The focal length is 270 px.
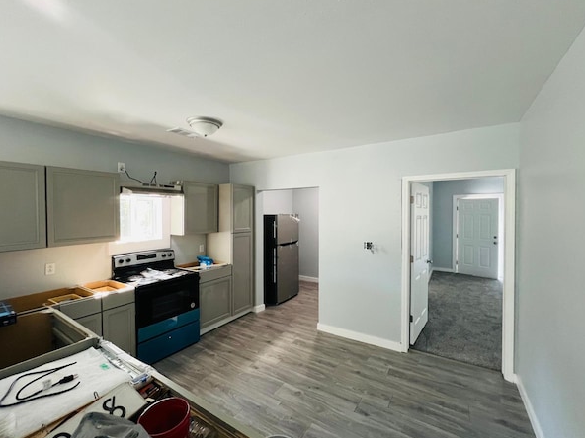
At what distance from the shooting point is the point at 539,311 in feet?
6.03

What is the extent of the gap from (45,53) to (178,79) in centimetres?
63

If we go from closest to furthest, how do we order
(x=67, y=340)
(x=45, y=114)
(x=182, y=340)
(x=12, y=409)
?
(x=12, y=409), (x=67, y=340), (x=45, y=114), (x=182, y=340)

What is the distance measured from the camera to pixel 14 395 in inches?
46.3

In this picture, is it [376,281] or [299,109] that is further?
[376,281]

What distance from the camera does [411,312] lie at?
308 cm

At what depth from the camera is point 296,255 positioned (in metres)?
5.25

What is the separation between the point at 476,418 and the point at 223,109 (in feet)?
10.4

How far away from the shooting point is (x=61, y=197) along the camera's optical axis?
2462 mm

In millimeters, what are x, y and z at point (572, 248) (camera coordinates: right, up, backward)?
(1408, -145, -1314)

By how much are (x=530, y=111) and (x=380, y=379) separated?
2649 mm

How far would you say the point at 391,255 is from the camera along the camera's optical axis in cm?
310

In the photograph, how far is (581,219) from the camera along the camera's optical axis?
1.22m

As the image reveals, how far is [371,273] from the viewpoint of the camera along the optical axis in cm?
326

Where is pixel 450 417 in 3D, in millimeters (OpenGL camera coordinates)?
(1242, -1563, -2097)

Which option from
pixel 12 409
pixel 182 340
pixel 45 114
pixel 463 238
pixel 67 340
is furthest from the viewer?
pixel 463 238

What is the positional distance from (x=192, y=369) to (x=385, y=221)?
2.64m

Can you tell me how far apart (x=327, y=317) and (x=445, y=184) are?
17.3 ft

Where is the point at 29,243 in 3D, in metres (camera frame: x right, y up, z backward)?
(-2.18, -0.20, -2.28)

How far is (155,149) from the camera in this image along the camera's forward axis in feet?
11.5

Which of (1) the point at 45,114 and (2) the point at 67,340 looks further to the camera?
(1) the point at 45,114

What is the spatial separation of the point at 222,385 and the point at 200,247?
2.05 m

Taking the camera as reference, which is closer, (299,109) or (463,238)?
(299,109)
